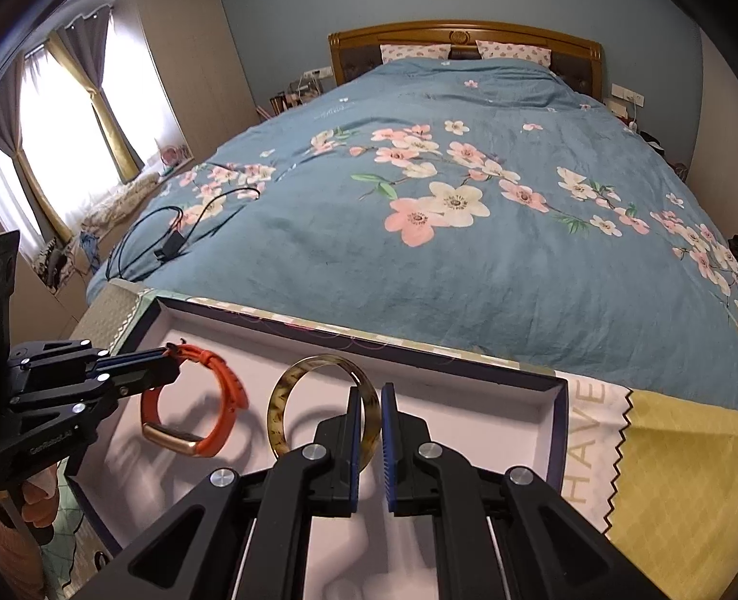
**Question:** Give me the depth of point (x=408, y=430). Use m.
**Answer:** 0.090

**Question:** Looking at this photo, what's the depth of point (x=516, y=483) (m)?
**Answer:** 0.059

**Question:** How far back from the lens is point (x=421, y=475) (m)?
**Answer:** 0.071

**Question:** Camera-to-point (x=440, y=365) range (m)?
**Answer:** 0.137

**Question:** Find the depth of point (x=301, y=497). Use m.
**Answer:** 0.059

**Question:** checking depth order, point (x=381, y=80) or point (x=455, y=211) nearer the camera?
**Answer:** point (x=455, y=211)

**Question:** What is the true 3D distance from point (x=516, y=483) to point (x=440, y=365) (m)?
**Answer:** 0.080

